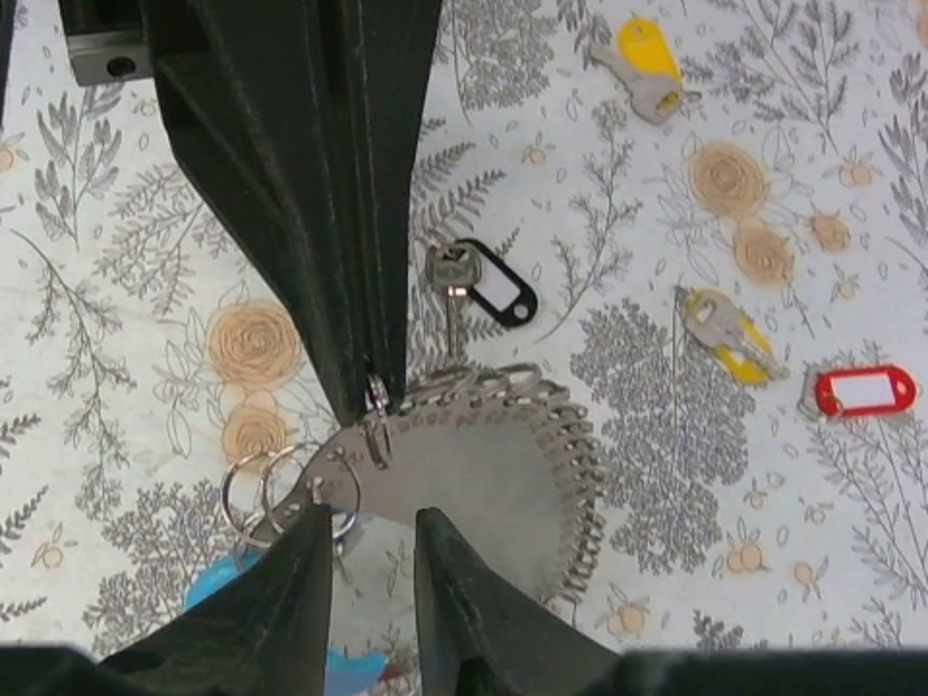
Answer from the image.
[request] If arms enter from the left and right edges of the photo and the nearer arm always does the grasp, should the right arm take the yellow tag near (642, 41)?
A) no
B) yes
[reply] B
[request] Was the camera aimed too far right to have the yellow tag near (642, 41) centred?
A) yes
B) no
[reply] B
